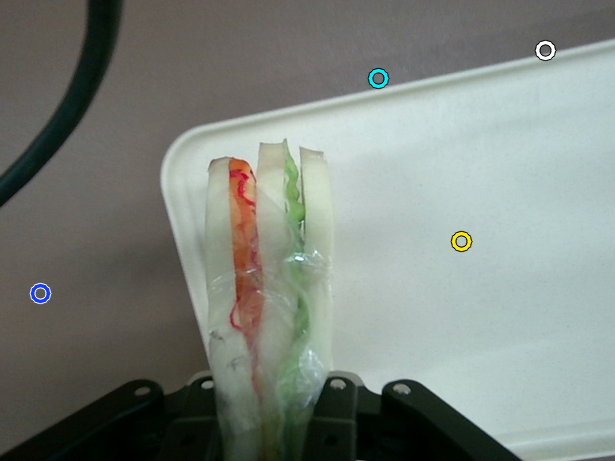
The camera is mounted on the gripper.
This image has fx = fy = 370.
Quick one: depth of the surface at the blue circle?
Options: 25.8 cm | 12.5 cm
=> 25.8 cm
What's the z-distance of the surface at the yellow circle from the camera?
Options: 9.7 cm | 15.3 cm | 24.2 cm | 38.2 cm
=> 24.2 cm
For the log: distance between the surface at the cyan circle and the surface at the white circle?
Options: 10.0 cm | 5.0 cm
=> 10.0 cm
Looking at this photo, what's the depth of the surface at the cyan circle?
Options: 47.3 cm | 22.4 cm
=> 22.4 cm
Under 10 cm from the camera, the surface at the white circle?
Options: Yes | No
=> No
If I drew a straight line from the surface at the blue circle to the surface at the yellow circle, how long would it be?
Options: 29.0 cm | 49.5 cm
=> 29.0 cm
